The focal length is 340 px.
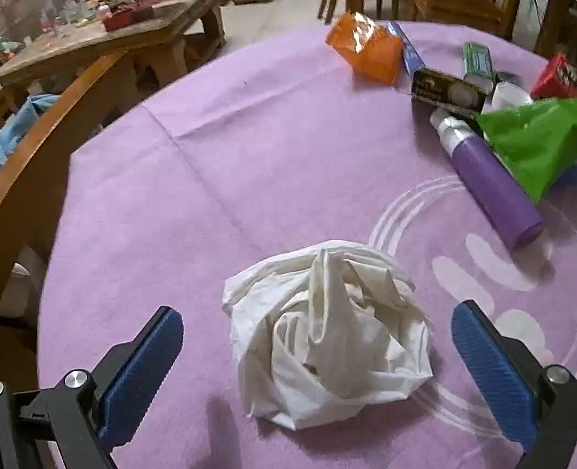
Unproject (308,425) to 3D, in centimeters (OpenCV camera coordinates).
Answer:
(0.6, 6.9, 10.8)

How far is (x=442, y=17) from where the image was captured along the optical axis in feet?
4.06

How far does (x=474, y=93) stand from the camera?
0.639ft

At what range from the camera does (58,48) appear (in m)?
1.30

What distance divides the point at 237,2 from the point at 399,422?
3.44 metres

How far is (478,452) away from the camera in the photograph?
0.10 metres

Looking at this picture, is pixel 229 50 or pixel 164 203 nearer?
pixel 164 203

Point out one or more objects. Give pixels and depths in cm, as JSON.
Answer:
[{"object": "crumpled white bag", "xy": [331, 341], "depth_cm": 10.3}, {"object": "blue tube", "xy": [407, 49], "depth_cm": 26.9}]

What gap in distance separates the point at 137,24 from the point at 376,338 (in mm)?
1739

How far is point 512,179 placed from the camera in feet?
0.51

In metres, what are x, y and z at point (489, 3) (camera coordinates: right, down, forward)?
(0.999, -1.172, 1.186)

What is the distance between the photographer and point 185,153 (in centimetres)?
21.7

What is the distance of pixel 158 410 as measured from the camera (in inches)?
5.09

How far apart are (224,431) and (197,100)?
9.22 inches

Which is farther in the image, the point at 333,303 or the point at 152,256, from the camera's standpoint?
the point at 152,256

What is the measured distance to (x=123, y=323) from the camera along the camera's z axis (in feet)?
0.49

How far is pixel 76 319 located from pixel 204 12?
6.601 ft

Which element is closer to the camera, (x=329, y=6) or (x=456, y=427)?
(x=456, y=427)
